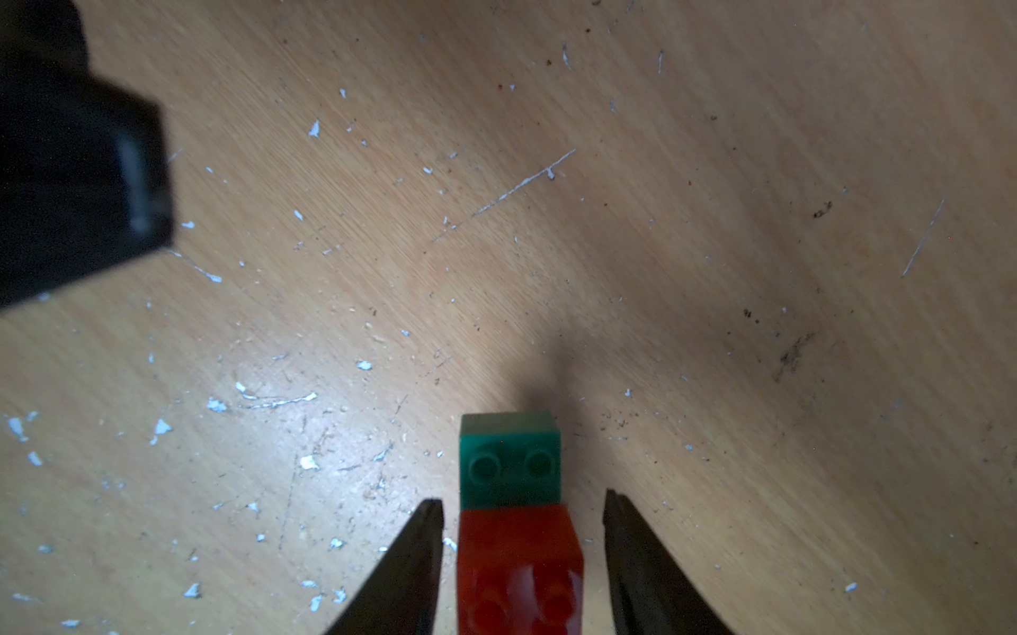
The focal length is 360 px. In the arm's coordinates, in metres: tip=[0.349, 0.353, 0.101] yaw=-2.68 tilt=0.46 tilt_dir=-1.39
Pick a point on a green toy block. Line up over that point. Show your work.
Green toy block: pixel (510, 444)
Spot straight below the gripper: (514, 518)
Gap right in the picture ~ 0.000 m
Gap up in the picture ~ 0.017 m
Picture right, in the arm's axes = (cos(yaw), sin(yaw)) = (cos(-2.68), sin(-2.68)) = (-0.895, -0.445)
Picture up, in the arm's axes = (-sin(yaw), cos(yaw)) = (0.445, -0.895)
Move = gap right * picture right + gap up * picture up = 0.000 * (-0.895, -0.445) + 0.017 * (0.445, -0.895) = (0.008, -0.015) m
Goal = tip + move = (0.349, 0.353) + (0.008, -0.015) = (0.357, 0.338) m
Distance to move = sqrt(0.008**2 + (-0.015)**2) = 0.017 m
Lined up to begin with (within 0.02 m)? 0.017 < 0.02, so yes
